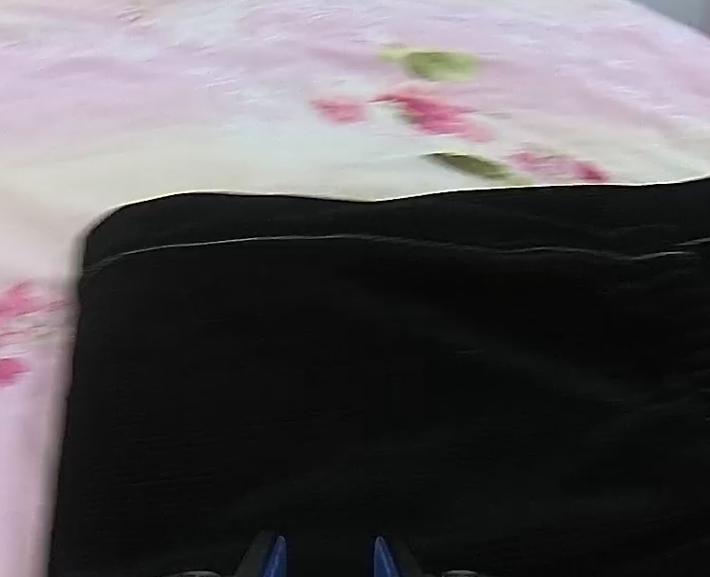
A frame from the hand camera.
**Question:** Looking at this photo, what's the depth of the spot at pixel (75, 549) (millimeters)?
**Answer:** 209 mm.

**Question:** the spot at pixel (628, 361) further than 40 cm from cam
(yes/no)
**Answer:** No.

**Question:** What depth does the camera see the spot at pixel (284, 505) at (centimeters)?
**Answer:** 22.0 cm.

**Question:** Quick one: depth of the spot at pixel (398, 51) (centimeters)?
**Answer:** 54.2 cm.

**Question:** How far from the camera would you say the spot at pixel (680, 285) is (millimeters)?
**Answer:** 309 mm.

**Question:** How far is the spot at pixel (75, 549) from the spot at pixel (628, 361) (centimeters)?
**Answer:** 22.7 cm.

